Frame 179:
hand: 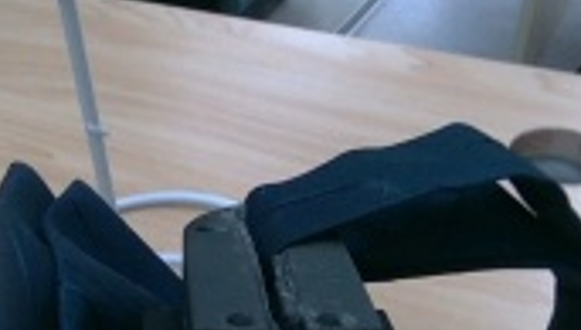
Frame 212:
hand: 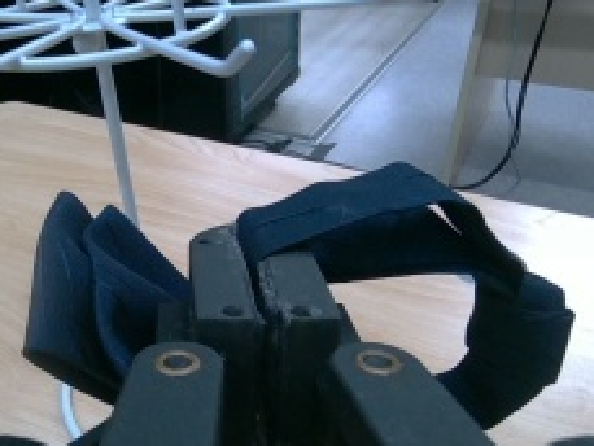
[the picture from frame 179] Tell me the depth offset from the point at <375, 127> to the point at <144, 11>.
about 4.9 inches
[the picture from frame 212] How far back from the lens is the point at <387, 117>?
about 80.7 inches
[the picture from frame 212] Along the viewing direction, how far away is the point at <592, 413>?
about 12.3 inches
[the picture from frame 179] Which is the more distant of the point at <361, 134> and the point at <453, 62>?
the point at <453, 62>
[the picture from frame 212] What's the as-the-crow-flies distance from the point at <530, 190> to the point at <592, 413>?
about 57.9 inches
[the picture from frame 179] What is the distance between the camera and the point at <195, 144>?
about 15.9 inches
